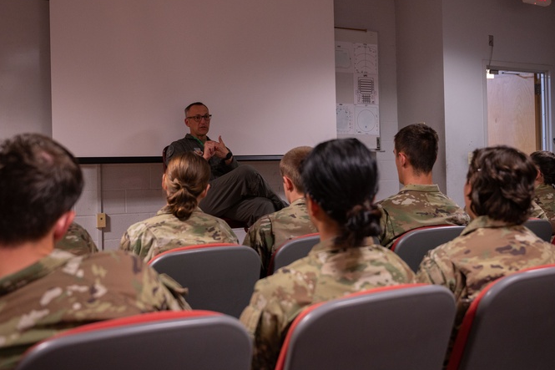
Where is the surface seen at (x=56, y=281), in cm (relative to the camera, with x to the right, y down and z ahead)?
(-35, 15, 100)

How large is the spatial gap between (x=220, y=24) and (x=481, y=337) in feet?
14.0

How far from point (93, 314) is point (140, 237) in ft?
4.16

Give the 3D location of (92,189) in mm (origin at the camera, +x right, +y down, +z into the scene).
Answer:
(-1453, 29, 4811)

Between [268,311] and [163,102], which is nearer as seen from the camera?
[268,311]

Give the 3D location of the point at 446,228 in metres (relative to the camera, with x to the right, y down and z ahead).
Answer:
(0.63, 0.16, 2.15)

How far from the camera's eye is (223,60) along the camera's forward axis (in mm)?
5094

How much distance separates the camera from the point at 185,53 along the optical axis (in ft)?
16.2

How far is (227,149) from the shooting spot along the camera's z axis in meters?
4.66

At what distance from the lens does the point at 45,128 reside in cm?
473

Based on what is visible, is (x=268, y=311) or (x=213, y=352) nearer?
(x=213, y=352)

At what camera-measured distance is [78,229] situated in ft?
7.42

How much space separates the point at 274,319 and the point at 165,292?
0.22 meters

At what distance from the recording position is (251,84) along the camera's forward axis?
205 inches

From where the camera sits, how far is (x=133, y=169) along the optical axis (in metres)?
4.95

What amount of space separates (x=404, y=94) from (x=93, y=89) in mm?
3127

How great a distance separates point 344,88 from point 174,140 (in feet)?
6.22

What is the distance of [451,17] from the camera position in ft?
18.4

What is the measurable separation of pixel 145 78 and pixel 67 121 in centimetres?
69

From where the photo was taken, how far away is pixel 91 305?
3.32ft

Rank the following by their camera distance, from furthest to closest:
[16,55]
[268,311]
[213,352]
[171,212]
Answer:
[16,55] → [171,212] → [268,311] → [213,352]

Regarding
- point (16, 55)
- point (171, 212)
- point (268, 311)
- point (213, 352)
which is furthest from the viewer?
point (16, 55)
